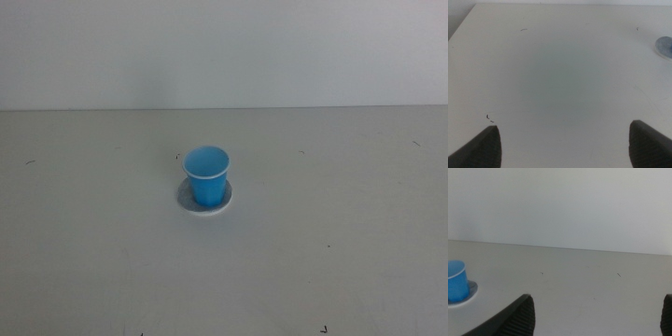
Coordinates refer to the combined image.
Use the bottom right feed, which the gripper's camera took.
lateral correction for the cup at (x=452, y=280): left by 28.5 cm
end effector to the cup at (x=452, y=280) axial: 28.5 cm
